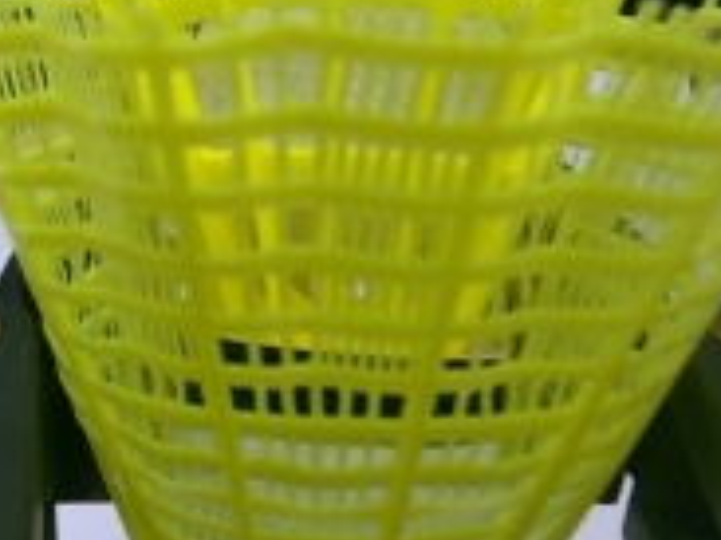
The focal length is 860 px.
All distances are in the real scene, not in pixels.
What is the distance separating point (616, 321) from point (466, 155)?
0.059 feet

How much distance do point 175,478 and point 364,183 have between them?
0.108ft

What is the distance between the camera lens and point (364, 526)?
71 millimetres

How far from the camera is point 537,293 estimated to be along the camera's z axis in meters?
0.06

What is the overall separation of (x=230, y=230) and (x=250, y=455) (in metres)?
0.02

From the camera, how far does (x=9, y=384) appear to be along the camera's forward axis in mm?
70

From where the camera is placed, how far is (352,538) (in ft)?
0.23

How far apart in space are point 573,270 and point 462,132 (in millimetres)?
14

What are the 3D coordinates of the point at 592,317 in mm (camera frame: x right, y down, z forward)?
(15, 3, 61)

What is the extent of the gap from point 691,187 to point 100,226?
38 millimetres

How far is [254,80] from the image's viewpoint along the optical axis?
0.159ft

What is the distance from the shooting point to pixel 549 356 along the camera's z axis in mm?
63

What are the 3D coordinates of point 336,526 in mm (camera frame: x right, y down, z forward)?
(-2, 21, 71)

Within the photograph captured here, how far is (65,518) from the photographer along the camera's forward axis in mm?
273

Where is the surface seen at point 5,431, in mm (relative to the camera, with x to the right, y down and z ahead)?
(-28, 13, 65)

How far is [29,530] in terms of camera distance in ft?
0.19

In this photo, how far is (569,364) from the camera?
0.06 metres

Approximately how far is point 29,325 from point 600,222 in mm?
52
